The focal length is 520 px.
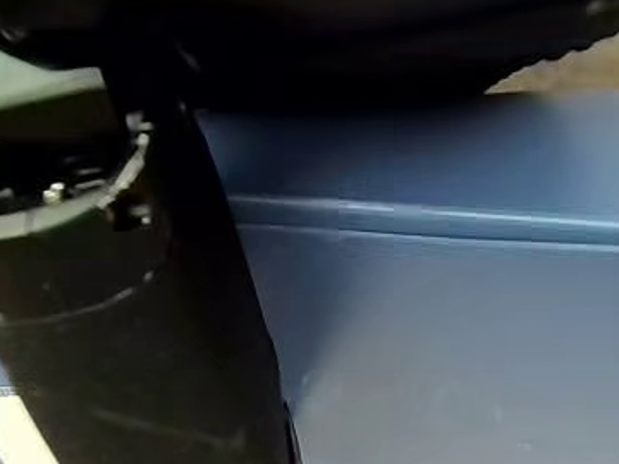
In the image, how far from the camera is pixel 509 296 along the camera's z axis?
8.5 cm

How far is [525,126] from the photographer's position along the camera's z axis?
0.092 metres

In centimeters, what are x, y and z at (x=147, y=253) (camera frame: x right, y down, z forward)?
(-1.8, 0.3, 5.7)

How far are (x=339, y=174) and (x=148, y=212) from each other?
0.036m

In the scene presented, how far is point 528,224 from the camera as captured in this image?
8.1cm

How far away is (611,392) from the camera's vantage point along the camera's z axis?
0.097 m

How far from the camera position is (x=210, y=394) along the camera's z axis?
68 mm

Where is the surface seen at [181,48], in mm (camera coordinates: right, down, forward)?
(-15, -21, 60)

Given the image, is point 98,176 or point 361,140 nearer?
point 98,176

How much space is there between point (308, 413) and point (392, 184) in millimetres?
49

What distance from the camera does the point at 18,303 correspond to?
0.059m

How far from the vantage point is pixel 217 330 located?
65 millimetres

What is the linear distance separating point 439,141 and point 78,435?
0.072 meters

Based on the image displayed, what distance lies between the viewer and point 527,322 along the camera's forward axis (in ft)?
0.289

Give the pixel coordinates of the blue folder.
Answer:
[561, 385]

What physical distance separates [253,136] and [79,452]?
56 mm

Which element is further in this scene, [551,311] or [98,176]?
[551,311]
